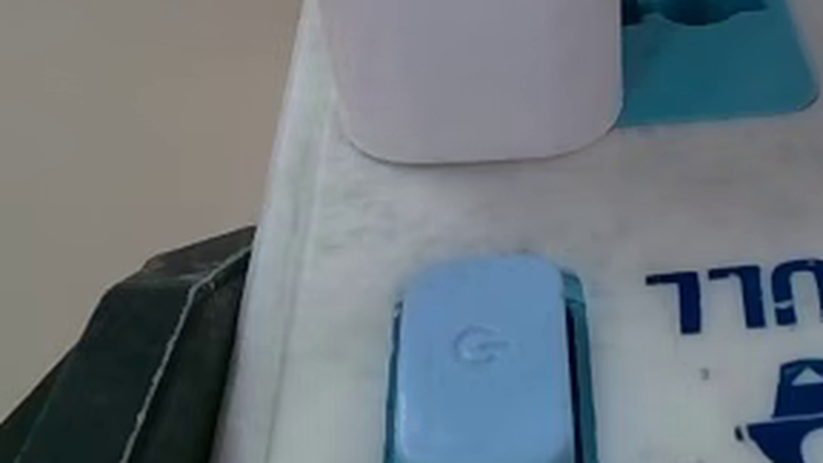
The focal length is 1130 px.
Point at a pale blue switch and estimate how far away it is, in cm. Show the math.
Pixel: (484, 412)
Edges: (395, 385), (572, 385)
Span in pixels = 572 - 395 = 177 px
Physical span ≈ 1.1 cm
Depth = focal length · physical span / span in pixels = 1130 · 1.1 / 177 = 7.0 cm
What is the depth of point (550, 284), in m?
0.077
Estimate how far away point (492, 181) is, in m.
0.089
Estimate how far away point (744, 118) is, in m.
0.093
